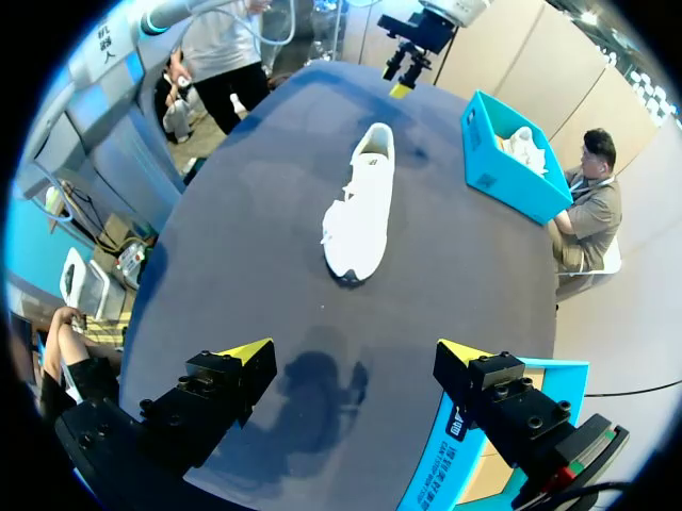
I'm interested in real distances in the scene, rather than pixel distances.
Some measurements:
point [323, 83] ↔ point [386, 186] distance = 0.58 m
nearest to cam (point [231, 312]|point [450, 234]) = point [231, 312]
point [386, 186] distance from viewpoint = 0.36 m
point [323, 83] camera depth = 0.60 m
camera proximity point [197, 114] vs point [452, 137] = point [452, 137]
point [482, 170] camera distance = 0.44 m
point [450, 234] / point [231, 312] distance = 0.44 m
